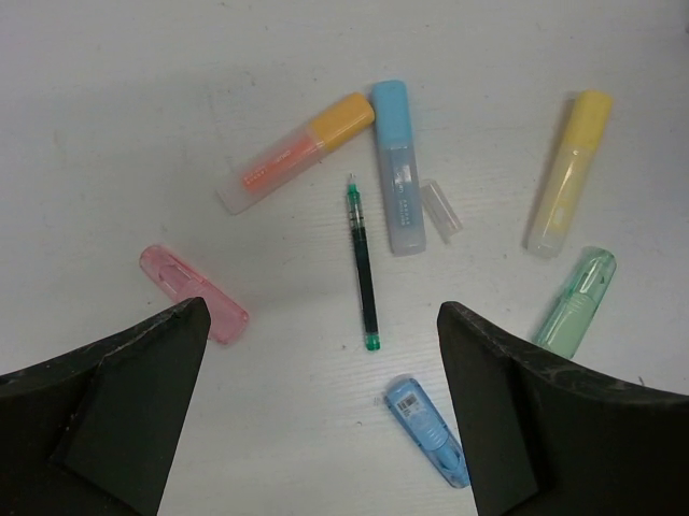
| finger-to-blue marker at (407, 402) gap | 0.17 m |
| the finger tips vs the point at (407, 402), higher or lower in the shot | higher |
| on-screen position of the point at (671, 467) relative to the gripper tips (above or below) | below |
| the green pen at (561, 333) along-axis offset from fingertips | 0.07 m |
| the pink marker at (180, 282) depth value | 0.28 m |
